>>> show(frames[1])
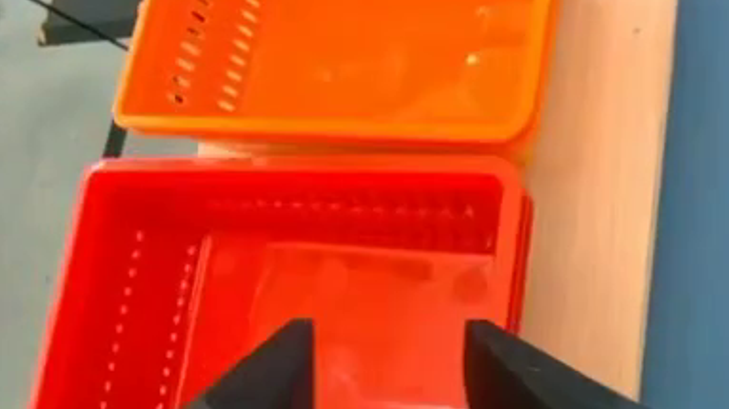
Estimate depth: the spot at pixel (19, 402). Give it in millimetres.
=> 1490
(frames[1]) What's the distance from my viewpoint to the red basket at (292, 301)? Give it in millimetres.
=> 225
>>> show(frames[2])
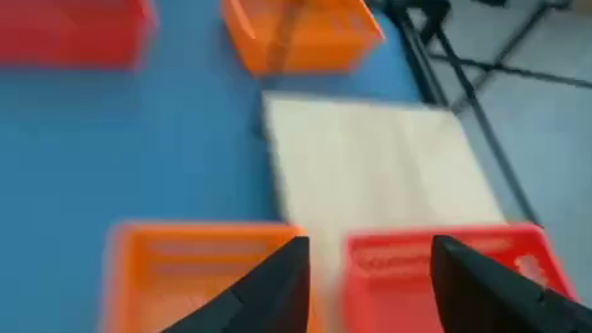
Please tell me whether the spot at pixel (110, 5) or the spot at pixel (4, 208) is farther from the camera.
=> spot at pixel (110, 5)
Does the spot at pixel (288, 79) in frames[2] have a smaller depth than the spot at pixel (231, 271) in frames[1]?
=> No.
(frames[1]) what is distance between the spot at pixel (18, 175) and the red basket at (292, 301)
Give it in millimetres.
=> 1808
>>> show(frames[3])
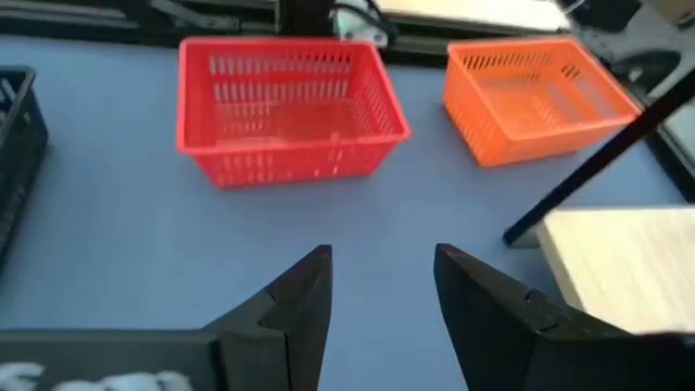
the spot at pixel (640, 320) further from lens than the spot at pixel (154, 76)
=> No.
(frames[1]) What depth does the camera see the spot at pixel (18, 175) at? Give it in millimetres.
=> 1740
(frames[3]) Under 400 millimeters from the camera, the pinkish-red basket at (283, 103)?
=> Yes.
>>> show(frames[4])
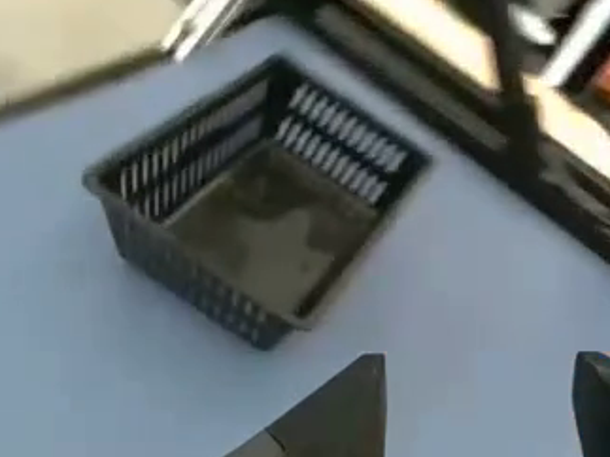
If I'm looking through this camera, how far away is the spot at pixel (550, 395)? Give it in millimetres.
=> 323
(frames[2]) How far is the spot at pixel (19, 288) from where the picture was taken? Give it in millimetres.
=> 257
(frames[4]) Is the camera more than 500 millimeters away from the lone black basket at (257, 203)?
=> No.
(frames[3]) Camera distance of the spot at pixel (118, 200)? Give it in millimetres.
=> 234
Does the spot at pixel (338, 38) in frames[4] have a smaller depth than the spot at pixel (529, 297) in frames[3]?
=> No.
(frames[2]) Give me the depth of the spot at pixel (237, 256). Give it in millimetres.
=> 283
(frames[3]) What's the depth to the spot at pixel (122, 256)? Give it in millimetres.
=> 215
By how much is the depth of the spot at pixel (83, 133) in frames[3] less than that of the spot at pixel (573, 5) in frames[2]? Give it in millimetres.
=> 2581
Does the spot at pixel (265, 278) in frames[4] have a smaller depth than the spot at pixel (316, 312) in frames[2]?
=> No.
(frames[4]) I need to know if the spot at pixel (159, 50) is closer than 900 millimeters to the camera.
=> Yes.
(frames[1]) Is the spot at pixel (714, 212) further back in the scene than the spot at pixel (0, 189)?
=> No.
